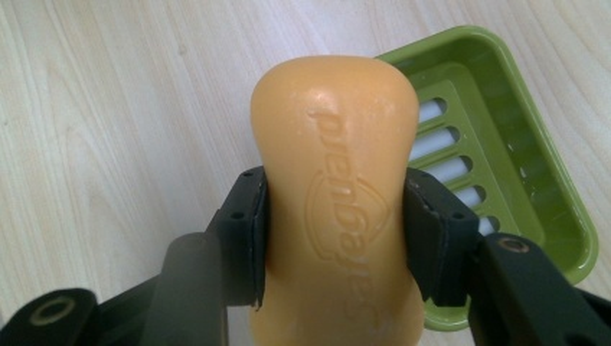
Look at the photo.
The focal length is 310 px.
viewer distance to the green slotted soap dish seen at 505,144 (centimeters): 16.1
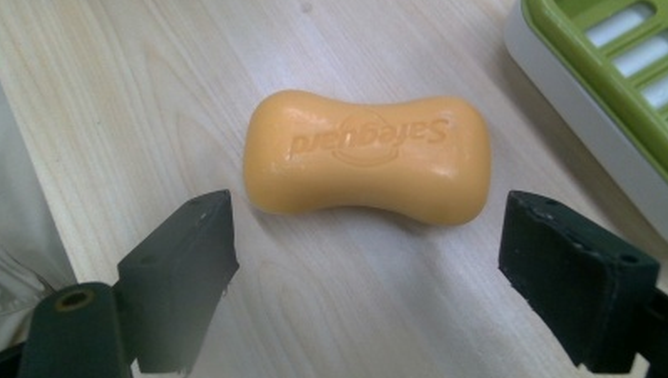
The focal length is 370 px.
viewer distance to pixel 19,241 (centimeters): 27.0
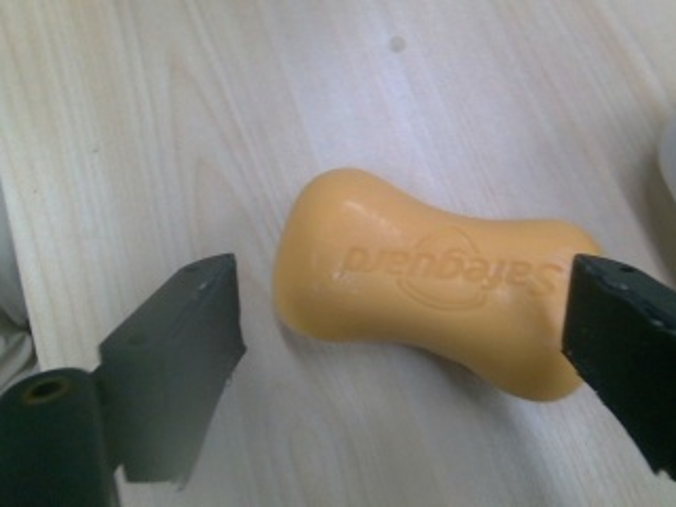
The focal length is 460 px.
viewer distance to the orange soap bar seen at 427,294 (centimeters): 12.0
